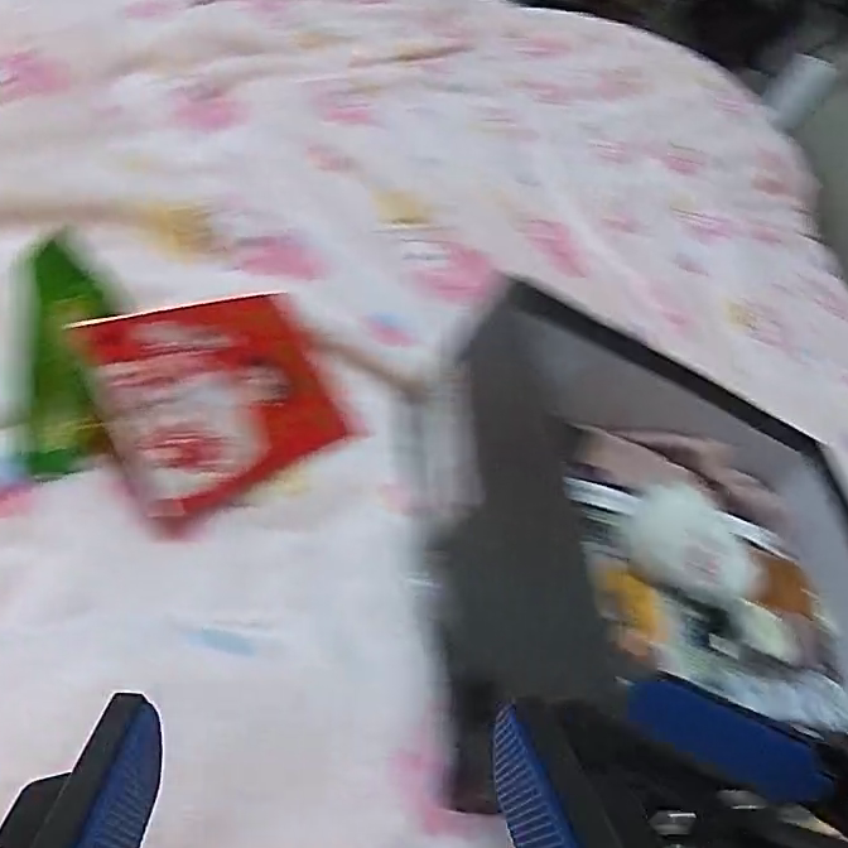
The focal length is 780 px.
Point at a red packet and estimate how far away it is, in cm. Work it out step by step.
Position in the image: (215, 408)
Edges: (166, 309), (255, 487)
Size in the image = sqrt((255 - 166)^2 + (487 - 309)^2) = 199 px
Actual size: about 8.9 cm
Distance = focal length * actual size / size in the image = 780 * 8.9 / 199 = 34.9 cm
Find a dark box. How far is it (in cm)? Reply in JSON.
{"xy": [495, 576], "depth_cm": 30.8}
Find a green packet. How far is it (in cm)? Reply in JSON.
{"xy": [51, 360], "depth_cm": 29.2}
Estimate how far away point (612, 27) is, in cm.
94.4
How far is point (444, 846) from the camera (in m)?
0.270
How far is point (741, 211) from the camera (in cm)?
82.2
